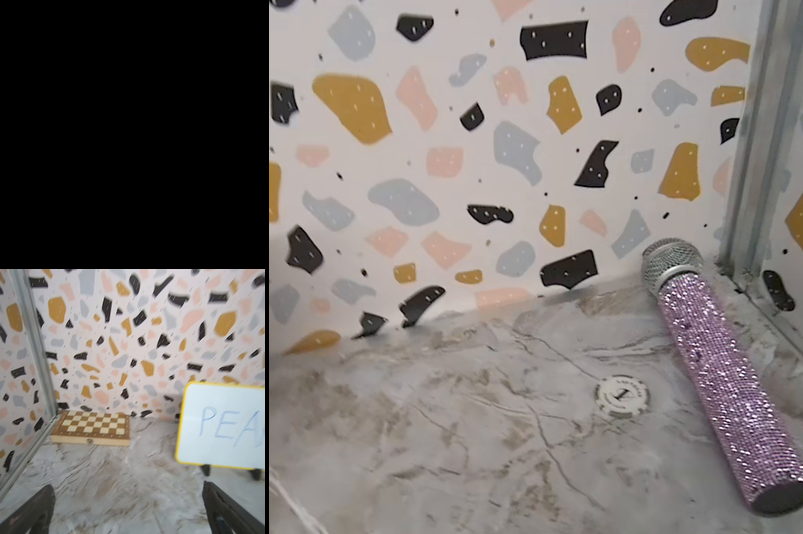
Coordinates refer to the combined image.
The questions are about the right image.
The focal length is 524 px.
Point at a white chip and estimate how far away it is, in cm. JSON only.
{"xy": [621, 397], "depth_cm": 39.2}
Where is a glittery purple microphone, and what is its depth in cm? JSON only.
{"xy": [726, 374], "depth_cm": 34.5}
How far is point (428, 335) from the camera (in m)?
0.486
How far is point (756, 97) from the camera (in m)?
0.439
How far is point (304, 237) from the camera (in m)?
0.460
